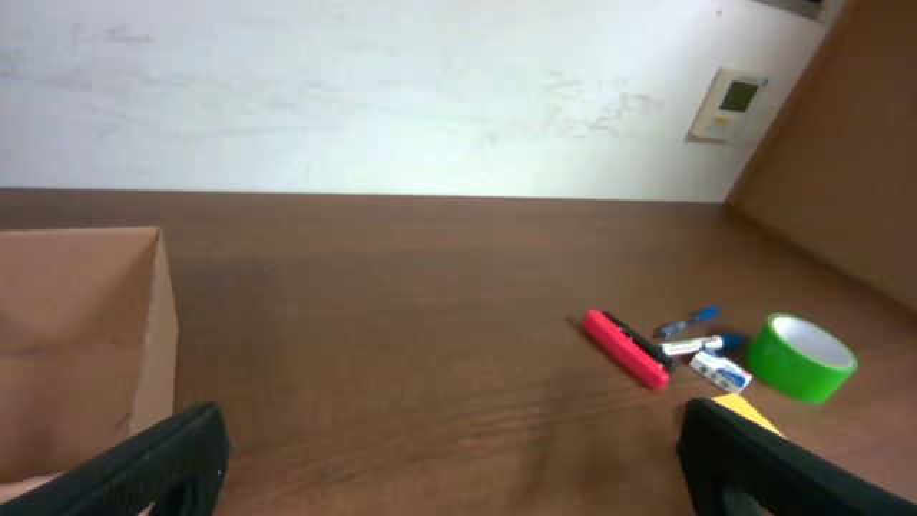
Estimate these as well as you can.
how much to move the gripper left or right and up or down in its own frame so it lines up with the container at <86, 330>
left: 27.6 cm, down: 12.5 cm

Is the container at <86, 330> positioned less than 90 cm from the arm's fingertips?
yes

